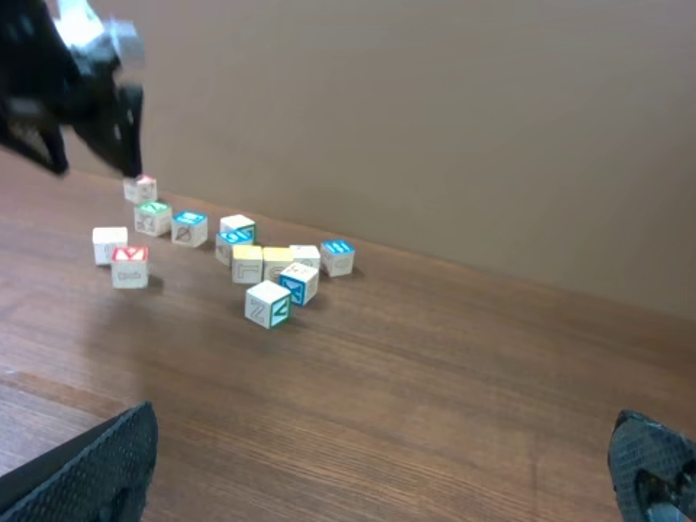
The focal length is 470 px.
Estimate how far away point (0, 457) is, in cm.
27.3
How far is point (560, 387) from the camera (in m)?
0.43
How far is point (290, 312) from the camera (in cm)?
46.3
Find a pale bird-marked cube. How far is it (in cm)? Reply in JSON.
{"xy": [267, 303], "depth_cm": 42.0}
